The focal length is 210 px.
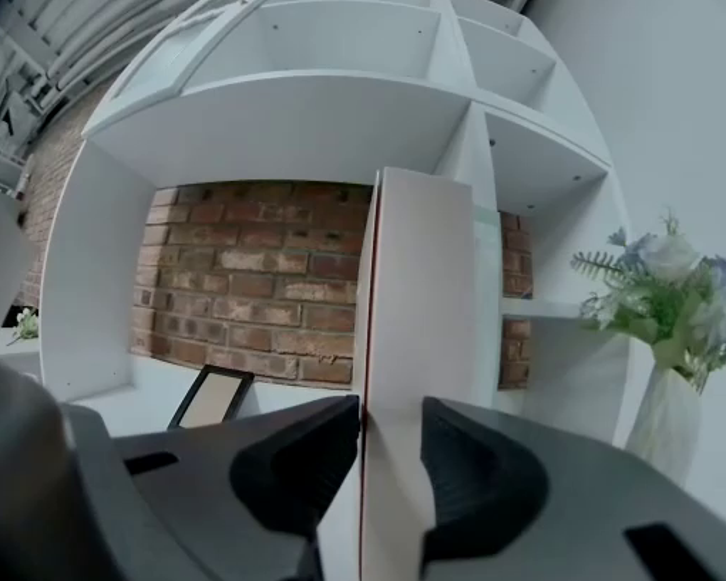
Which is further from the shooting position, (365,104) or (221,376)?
(221,376)

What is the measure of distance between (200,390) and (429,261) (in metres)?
0.457

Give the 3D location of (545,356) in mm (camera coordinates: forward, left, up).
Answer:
(340, -373, -138)

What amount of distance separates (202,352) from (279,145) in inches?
19.04

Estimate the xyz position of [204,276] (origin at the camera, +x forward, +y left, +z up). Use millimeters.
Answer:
(479, 393, 34)

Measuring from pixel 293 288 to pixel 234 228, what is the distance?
0.221m

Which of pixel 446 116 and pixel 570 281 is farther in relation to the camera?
pixel 570 281

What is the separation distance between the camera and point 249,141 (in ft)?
1.024

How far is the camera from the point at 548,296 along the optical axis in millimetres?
345

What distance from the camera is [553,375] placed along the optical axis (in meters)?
0.311

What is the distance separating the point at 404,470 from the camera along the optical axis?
0.325 ft

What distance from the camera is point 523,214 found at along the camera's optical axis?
40.3 cm

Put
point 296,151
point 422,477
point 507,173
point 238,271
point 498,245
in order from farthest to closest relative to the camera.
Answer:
point 238,271 > point 296,151 > point 507,173 > point 498,245 > point 422,477

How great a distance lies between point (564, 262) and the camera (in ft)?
1.008

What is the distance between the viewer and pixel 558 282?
0.320 meters

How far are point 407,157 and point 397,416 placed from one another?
38.0cm

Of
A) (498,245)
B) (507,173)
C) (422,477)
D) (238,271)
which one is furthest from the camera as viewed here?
(238,271)

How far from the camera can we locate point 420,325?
4.07 inches

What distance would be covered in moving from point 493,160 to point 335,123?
24.9 cm

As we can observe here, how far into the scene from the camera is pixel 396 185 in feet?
0.359

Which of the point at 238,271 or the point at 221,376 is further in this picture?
the point at 238,271

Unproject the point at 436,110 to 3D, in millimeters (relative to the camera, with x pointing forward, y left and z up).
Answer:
(225, -90, 240)

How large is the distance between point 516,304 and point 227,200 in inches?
25.30
